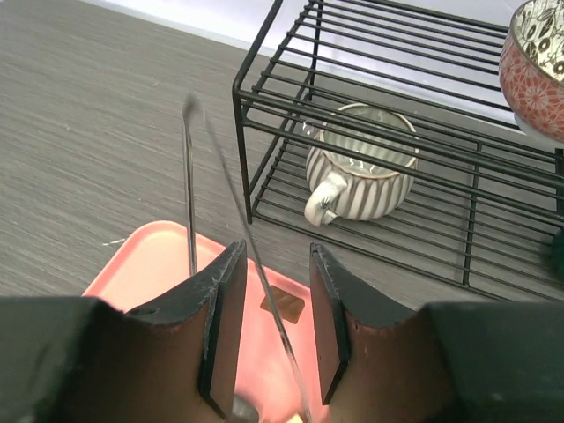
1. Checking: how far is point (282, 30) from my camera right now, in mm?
about 484 millimeters
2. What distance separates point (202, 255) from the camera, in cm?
about 32.8 centimeters
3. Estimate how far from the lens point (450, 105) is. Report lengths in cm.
about 43.7 centimeters
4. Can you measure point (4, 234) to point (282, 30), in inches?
about 16.4 inches
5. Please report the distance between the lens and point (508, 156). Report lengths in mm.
about 399 millimeters
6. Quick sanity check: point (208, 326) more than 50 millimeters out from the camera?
yes
